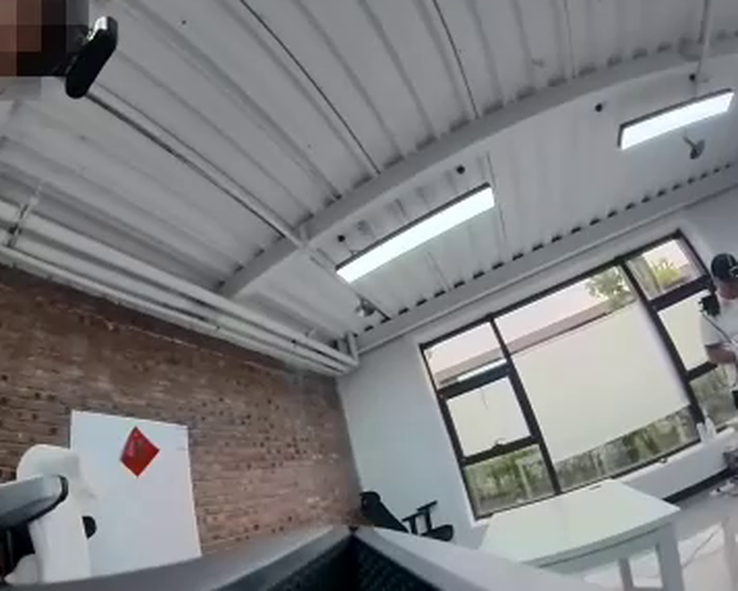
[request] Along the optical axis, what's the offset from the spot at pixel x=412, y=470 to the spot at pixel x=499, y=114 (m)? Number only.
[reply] -1.14
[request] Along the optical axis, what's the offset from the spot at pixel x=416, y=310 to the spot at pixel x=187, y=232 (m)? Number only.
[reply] -1.61
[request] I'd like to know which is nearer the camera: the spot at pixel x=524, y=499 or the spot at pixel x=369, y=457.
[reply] spot at pixel x=524, y=499
